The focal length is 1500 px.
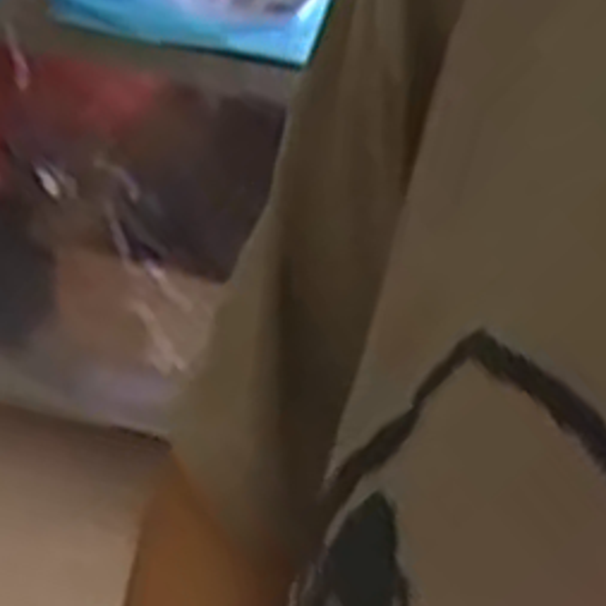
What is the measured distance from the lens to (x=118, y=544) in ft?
7.75

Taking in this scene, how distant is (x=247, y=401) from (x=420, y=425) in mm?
172

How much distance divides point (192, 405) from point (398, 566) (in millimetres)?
184

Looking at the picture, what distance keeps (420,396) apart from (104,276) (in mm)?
1606

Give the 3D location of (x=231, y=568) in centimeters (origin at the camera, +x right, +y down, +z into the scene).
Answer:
(-2.7, 9.8, 55.2)

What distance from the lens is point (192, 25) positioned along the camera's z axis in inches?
55.57

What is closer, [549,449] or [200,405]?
[549,449]

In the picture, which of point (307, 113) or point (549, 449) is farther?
point (307, 113)

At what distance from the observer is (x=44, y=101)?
1.79m

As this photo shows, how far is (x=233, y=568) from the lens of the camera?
0.55 meters

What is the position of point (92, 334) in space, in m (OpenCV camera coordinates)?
(-0.278, 0.041, 1.961)

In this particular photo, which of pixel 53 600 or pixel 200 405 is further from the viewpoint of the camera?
pixel 53 600

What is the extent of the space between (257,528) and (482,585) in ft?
0.71

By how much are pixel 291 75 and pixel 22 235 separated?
0.59 metres

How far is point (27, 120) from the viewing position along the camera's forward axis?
1777 mm

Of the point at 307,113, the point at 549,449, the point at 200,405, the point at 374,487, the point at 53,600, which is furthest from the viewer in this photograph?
the point at 53,600

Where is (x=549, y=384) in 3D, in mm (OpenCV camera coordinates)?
(49, 16, 305)

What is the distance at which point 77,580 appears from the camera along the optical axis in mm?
2348

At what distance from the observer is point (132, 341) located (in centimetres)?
199.7

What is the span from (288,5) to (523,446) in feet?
3.65

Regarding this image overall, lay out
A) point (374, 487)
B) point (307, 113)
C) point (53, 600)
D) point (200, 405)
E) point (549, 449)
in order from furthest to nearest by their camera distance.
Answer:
point (53, 600) > point (200, 405) > point (307, 113) > point (374, 487) > point (549, 449)

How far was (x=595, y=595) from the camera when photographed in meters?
0.30

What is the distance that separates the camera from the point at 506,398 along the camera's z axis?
12.46 inches
